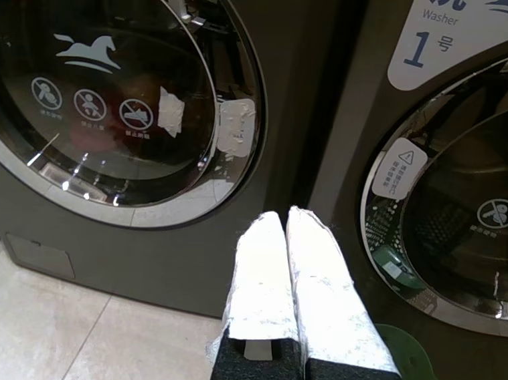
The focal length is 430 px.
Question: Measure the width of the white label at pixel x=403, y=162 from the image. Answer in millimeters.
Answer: 56 millimeters

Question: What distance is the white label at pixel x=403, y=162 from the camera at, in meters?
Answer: 0.582 meters

